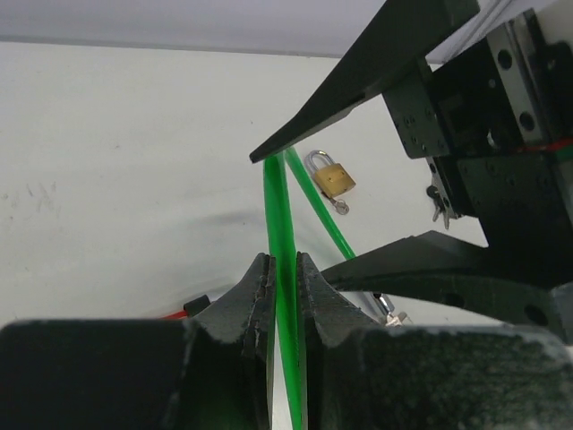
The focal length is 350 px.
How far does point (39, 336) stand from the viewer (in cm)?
3.3

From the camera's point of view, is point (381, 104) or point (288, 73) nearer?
point (288, 73)

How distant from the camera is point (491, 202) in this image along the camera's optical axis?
13.5 cm

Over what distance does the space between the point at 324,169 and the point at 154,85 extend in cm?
25.3

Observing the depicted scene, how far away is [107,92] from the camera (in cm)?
43.3

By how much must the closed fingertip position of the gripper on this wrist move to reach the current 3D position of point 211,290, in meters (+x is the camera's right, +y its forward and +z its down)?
(-0.075, 0.199, 0.054)

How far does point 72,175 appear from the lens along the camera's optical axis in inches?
14.23

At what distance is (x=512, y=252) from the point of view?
135 mm

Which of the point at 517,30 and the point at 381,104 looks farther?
the point at 381,104

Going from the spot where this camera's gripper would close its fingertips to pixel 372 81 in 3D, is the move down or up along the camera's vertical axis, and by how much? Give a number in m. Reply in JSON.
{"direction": "up", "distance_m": 0.068}

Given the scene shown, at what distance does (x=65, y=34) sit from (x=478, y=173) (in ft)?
1.79

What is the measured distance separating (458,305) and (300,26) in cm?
59.4

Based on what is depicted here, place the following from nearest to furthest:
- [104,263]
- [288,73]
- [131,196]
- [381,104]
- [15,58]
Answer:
1. [104,263]
2. [131,196]
3. [15,58]
4. [288,73]
5. [381,104]

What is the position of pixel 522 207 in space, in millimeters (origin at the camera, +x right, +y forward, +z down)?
(81, 120, -4)

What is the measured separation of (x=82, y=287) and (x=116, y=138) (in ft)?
0.59

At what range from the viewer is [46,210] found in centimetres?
33.4

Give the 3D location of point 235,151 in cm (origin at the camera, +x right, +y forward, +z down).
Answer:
(-6.6, 45.3, -8.6)

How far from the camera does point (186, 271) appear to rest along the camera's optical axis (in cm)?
35.0

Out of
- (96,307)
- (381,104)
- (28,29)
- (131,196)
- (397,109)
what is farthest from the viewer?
(381,104)

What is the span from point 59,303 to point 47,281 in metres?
0.02

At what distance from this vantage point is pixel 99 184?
366 millimetres

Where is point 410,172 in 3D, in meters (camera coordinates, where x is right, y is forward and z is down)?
(0.195, 0.553, -0.073)

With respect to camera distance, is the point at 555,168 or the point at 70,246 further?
the point at 70,246

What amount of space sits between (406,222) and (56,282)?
41.7 cm

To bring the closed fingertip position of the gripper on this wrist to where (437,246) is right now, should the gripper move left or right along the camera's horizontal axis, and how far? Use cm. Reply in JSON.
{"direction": "right", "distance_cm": 7.0}

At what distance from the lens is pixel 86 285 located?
12.28 inches

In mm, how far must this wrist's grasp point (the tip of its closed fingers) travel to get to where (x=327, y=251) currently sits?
276
